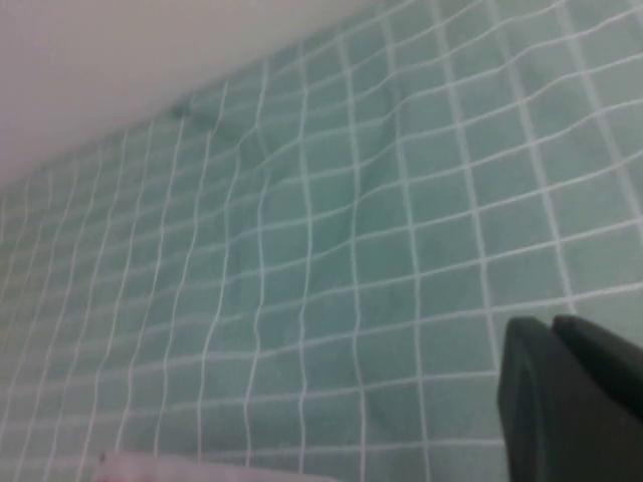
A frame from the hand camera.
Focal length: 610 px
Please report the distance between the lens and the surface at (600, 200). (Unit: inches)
15 inches

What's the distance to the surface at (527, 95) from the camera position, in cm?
45 centimetres

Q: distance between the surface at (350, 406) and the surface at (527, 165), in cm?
21 centimetres

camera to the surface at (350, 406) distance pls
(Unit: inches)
17 inches

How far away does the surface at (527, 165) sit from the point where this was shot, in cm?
43 centimetres

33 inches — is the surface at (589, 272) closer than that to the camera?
yes

